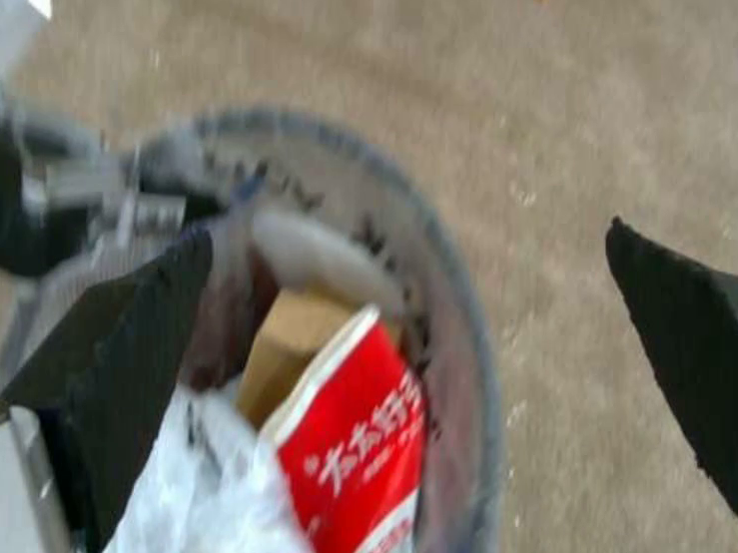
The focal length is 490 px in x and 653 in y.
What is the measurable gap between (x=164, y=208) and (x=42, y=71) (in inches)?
23.70

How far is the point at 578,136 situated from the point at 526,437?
1.428 feet

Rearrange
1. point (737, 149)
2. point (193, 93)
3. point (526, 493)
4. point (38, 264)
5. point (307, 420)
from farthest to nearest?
point (737, 149) > point (193, 93) > point (526, 493) > point (307, 420) > point (38, 264)

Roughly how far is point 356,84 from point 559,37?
0.433m

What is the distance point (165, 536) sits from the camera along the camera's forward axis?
256 mm

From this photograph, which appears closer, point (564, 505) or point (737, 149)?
point (564, 505)

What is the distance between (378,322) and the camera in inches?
11.95

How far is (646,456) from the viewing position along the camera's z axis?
63.2 cm

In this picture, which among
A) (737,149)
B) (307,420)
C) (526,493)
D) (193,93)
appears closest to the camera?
(307,420)

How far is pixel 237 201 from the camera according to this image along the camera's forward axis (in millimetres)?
306

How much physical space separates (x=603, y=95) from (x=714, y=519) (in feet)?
1.815

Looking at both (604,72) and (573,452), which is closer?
(573,452)

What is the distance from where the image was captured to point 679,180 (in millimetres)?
834

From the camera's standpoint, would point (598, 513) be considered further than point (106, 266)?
Yes

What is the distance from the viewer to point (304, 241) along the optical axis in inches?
12.48

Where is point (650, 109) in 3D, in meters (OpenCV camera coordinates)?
(0.527, -0.236, 0.889)

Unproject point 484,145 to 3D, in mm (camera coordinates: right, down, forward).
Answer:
(190, -163, 787)

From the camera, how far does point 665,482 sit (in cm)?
62.3

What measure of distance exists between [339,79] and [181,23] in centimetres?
26.4

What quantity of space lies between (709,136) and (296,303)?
91.4cm

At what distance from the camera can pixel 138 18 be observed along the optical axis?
0.766 metres

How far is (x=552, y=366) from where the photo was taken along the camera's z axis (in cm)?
65.9

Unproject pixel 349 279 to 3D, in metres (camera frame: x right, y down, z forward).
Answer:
(-0.013, 0.001, 0.321)
